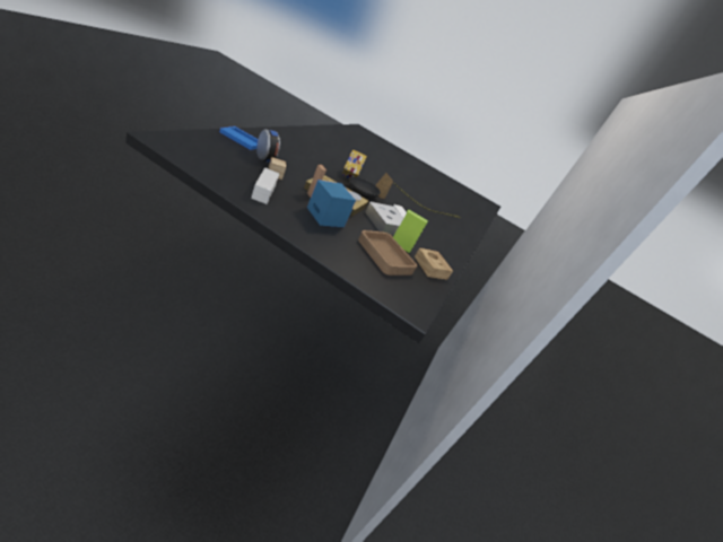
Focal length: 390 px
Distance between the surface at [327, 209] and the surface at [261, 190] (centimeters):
15
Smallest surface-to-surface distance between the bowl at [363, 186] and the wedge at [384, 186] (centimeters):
2
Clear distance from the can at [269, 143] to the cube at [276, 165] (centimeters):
2
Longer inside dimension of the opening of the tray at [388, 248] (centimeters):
13
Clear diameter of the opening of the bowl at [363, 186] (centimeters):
10
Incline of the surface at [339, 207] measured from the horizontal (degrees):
90
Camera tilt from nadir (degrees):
60
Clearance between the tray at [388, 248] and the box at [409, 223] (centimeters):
2
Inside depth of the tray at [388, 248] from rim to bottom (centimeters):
2
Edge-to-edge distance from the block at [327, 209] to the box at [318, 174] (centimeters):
5
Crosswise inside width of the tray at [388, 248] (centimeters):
8
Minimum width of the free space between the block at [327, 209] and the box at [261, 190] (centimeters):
9
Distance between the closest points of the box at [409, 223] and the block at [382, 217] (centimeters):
3
